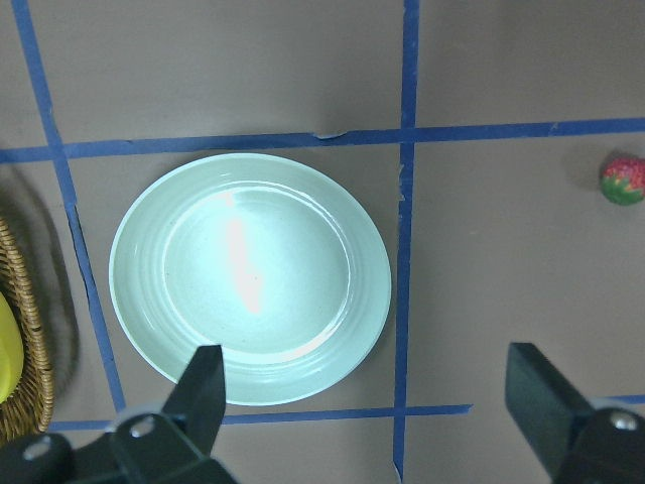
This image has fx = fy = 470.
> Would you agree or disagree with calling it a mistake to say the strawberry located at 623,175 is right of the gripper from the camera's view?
disagree
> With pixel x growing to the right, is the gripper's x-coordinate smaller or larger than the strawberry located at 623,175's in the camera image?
smaller
